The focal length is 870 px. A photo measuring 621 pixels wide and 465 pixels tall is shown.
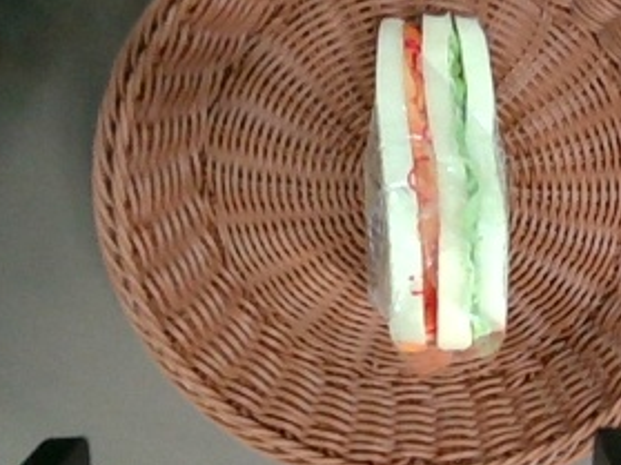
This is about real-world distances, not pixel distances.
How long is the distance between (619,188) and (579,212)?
2.3 centimetres

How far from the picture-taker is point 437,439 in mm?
443

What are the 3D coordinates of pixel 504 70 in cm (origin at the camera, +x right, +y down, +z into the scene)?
(9.0, -7.6, 39.2)

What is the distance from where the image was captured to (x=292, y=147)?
42.6cm

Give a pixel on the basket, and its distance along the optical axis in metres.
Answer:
[219, 272], 0.455 metres

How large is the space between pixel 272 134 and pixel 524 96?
12.3 centimetres

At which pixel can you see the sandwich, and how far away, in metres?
[439,183], 0.341 metres

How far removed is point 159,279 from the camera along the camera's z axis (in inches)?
16.98

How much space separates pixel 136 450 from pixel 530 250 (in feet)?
0.827

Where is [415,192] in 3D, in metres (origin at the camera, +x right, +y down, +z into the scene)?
(0.042, -0.016, 0.341)

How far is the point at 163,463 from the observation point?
0.522 meters

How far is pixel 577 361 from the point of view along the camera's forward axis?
429 mm

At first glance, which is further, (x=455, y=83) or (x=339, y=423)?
(x=339, y=423)

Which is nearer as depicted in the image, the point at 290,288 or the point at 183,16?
the point at 183,16

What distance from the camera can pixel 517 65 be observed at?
0.390 m

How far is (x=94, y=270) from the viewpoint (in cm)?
48.6

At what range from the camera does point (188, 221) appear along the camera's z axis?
0.442 metres

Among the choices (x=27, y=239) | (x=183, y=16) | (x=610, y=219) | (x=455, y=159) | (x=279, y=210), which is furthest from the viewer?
(x=27, y=239)

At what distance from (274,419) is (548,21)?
0.235m
